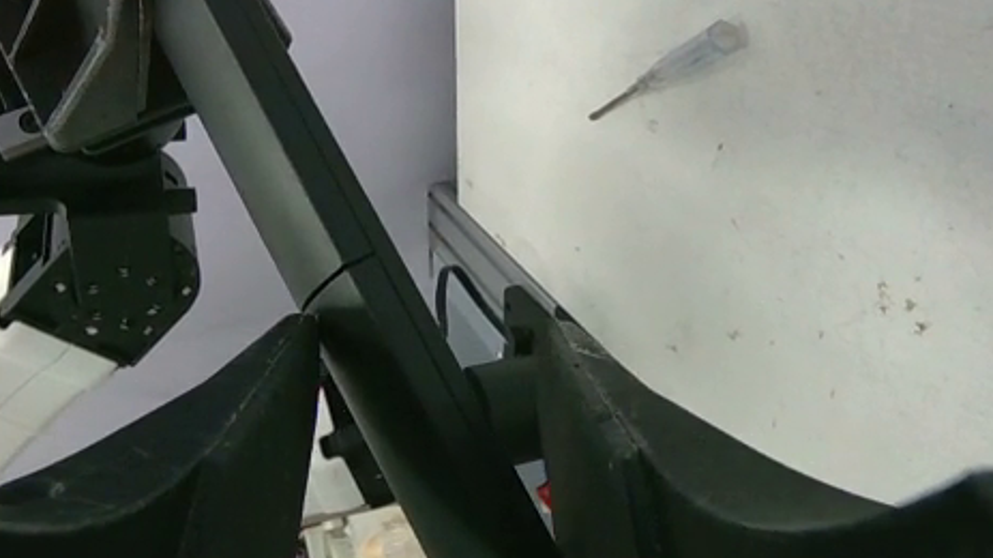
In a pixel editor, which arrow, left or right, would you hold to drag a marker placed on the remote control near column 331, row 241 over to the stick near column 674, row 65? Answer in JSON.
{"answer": "right"}
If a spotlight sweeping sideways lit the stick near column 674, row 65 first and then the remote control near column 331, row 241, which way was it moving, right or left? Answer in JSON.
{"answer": "left"}
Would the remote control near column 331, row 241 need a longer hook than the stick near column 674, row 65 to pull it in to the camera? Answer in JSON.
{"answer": "no"}
